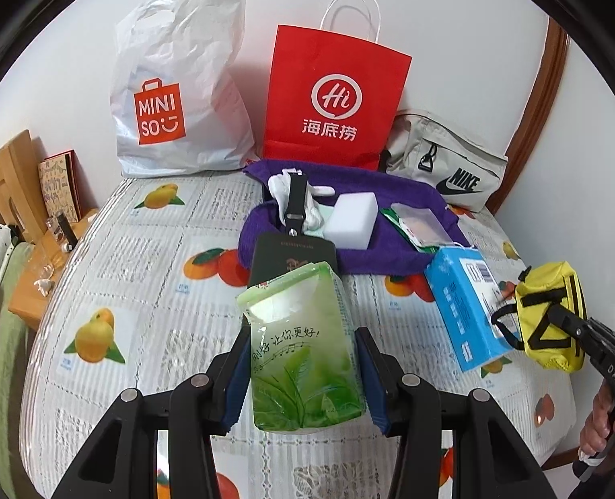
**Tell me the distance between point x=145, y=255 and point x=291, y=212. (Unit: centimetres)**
19.6

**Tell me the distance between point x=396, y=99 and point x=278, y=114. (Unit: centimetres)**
20.9

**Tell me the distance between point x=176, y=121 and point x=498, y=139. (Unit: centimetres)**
80.8

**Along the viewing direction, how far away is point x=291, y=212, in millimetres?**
317

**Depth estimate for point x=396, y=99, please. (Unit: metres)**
0.359

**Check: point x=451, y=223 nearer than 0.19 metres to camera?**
no

